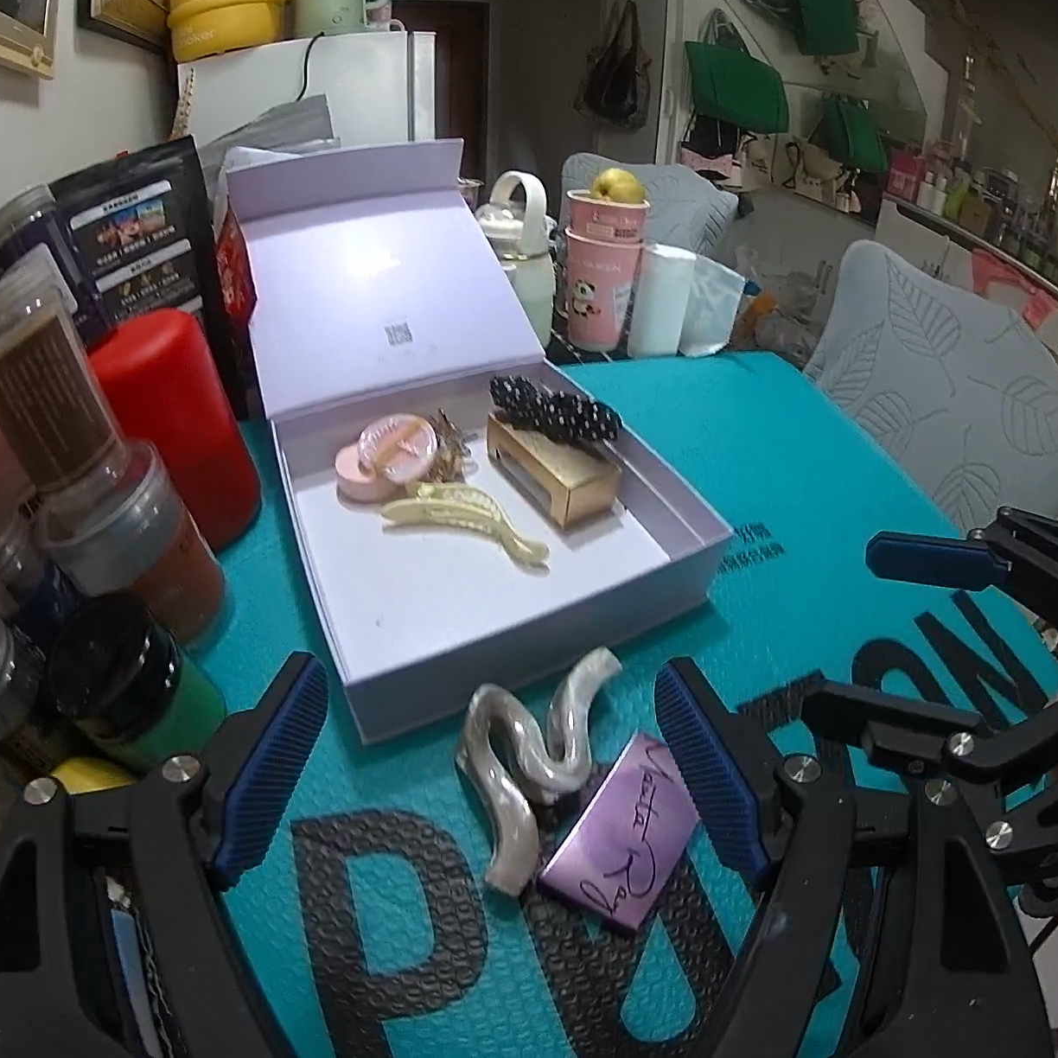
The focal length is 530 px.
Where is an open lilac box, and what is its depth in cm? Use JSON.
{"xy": [541, 653], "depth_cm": 25.4}
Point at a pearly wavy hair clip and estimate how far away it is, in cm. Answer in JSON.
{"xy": [532, 756], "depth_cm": 20.5}
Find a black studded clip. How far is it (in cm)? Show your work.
Position in the image: (558, 411)
Endpoints: (492, 397), (621, 428)
Apparent size = √((621 - 492)² + (428 - 397)²) = 133 px
Actual size ≈ 9.3 cm
Depth = focal length × actual size / apparent size = 530 × 9.3 / 133 = 37.1 cm
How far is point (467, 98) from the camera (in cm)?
285.2
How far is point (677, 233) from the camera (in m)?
0.68
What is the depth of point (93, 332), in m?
0.24
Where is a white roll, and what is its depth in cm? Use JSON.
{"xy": [662, 298], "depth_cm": 50.8}
